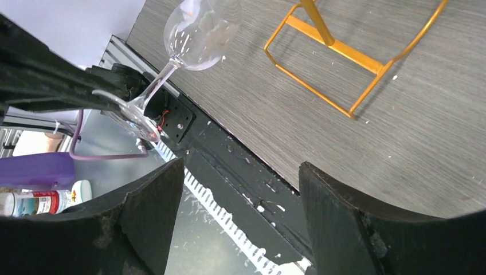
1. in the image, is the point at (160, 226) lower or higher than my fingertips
lower
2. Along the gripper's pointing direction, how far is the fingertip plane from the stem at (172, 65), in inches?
5.4 inches
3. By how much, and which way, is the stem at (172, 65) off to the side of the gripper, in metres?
0.071 metres left
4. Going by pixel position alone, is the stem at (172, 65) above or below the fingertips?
above
